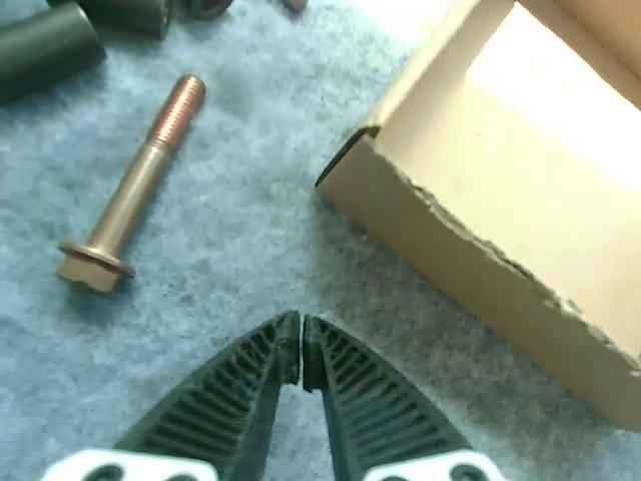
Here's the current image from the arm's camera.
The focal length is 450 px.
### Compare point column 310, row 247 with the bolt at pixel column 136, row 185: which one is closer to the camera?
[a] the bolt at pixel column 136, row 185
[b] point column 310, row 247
a

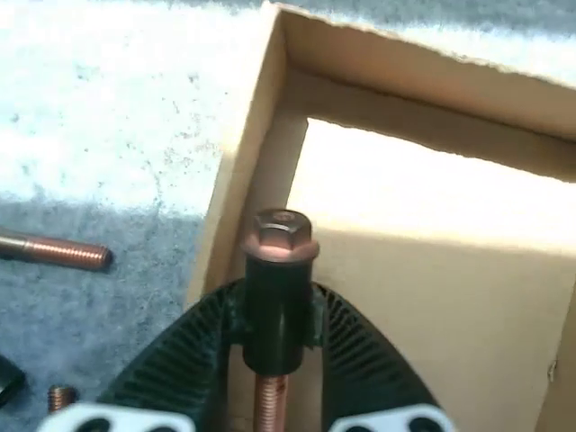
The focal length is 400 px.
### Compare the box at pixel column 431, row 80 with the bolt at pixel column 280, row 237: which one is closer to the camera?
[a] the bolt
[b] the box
a

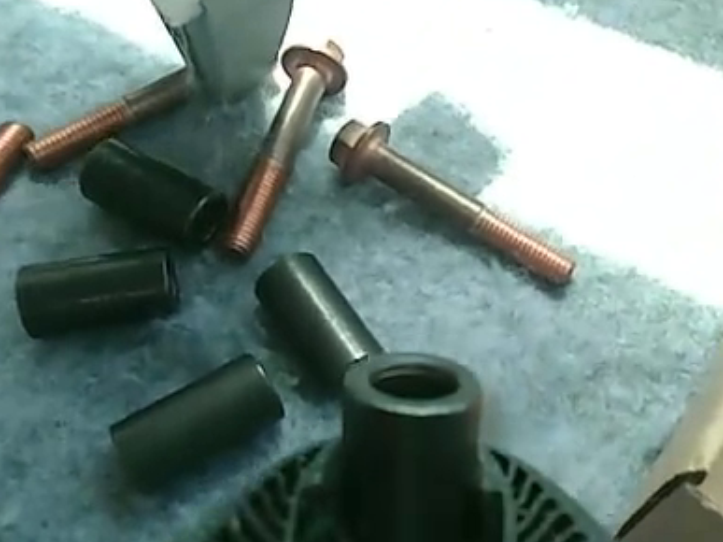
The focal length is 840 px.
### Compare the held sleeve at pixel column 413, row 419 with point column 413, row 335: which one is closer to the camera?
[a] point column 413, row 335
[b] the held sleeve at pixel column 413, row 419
b

